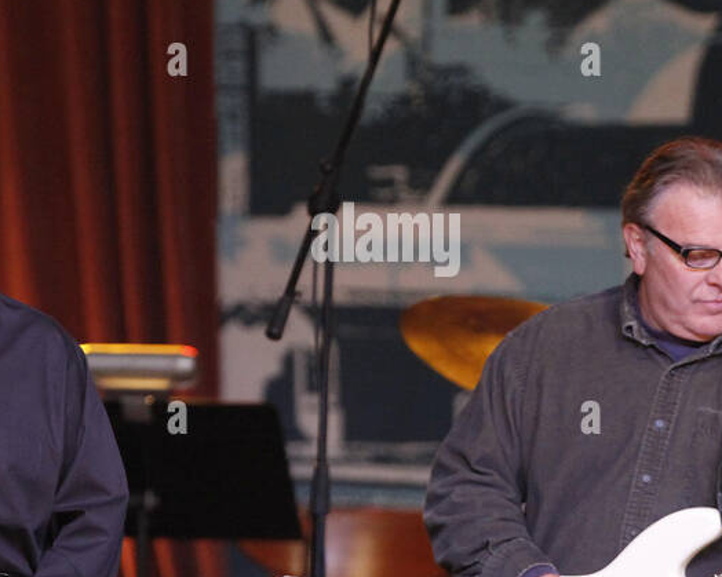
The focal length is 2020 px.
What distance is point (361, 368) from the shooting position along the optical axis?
8623mm

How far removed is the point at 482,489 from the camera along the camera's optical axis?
14.2 feet

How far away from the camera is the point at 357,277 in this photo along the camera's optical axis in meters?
8.57

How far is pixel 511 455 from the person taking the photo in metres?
4.37

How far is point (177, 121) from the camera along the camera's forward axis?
8.41 metres

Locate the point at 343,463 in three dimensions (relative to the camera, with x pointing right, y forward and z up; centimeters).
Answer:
(-7, 861, -75)

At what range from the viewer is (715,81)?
8685 millimetres

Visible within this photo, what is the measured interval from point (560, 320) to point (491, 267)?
13.8 ft

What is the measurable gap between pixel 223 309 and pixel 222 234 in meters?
0.32

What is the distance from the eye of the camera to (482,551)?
425 cm

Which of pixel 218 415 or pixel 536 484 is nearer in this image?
pixel 536 484

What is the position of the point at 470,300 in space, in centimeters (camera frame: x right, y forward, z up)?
(36, 664, -4)

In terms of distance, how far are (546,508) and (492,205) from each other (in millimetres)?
4415

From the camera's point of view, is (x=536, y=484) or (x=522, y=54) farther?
(x=522, y=54)

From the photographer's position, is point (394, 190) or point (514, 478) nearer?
point (514, 478)

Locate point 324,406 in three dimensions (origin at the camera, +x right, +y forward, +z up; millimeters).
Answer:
(-104, 5749, -337)

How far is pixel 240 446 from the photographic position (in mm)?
5989

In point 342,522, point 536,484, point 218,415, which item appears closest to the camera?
point 536,484

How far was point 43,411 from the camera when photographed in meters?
4.25

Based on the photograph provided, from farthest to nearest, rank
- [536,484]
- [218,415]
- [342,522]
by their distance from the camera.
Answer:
1. [342,522]
2. [218,415]
3. [536,484]

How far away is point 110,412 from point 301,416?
253 centimetres

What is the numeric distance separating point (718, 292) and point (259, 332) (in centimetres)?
463

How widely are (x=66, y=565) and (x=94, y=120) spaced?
4492mm
